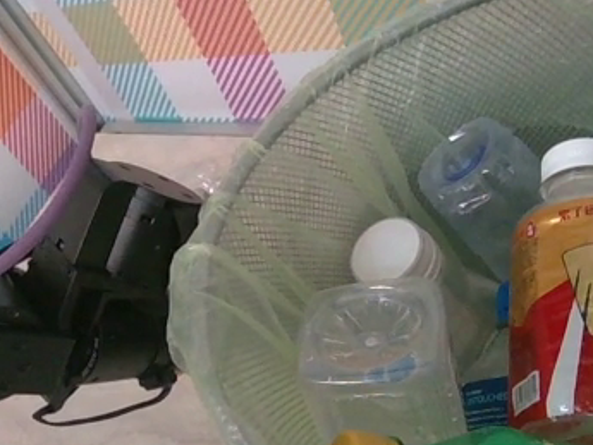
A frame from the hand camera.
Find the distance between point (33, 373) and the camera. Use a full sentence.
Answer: Relative to the camera, point (33, 373) sits at a depth of 31.4cm.
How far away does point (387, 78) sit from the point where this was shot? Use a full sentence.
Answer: Looking through the camera, point (387, 78) is about 32.8cm away.
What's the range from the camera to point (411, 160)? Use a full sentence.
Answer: The distance between the lens and point (411, 160) is 35.2cm.
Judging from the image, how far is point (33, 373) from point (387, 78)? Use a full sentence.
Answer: As the crow flies, point (33, 373) to point (387, 78) is 22.0cm.
